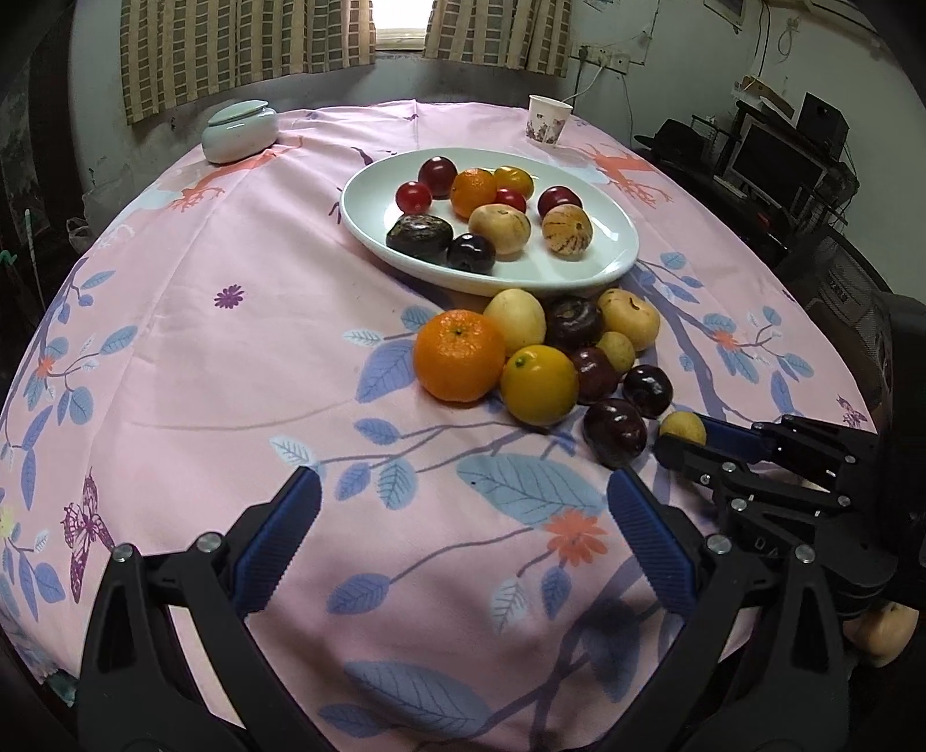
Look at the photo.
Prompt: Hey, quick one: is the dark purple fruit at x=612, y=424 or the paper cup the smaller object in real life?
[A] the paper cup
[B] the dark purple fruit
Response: [B]

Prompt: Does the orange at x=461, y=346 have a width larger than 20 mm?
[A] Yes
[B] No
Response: [A]

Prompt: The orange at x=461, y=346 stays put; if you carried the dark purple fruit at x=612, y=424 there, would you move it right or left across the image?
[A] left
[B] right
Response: [A]

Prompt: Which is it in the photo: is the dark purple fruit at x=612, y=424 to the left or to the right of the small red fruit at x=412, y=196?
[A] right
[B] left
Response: [A]

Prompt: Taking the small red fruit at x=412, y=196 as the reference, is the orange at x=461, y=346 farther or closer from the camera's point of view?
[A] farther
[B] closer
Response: [B]

